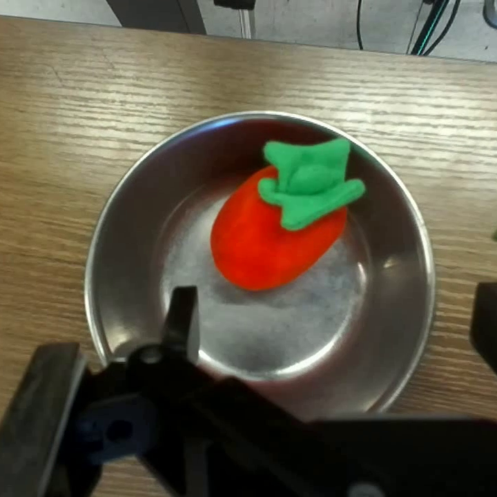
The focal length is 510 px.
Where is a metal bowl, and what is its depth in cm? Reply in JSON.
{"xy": [319, 339], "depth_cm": 21.9}
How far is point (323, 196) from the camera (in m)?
0.163
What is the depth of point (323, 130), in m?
0.176
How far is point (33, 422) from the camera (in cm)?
9.2
